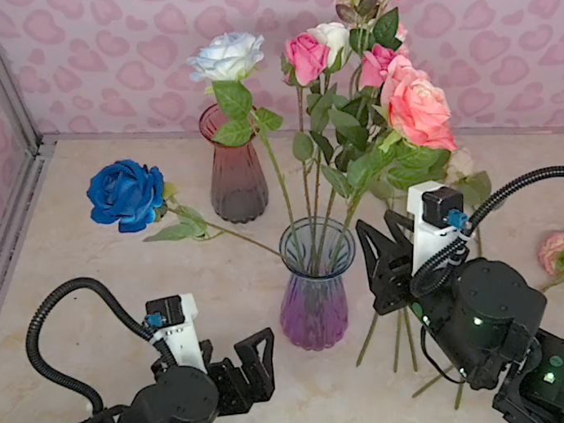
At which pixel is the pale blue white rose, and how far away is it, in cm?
(227, 59), 68.4 cm
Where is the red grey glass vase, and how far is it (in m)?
(240, 188), 1.033 m
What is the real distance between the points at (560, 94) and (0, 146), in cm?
109.5
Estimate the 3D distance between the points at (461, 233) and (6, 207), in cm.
95.1
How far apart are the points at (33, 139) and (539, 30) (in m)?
0.999
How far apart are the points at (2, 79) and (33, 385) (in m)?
0.562
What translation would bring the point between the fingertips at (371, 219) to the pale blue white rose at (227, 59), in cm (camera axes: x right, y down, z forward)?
-16.3, -18.0, -0.8
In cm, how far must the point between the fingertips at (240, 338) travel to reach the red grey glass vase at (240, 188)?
34.1
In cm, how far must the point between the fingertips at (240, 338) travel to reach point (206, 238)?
14.9
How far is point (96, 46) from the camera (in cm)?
110.7
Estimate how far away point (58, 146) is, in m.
1.234
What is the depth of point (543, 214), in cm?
110.8
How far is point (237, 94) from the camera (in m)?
0.713
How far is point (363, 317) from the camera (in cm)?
97.0
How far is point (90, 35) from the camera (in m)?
1.093
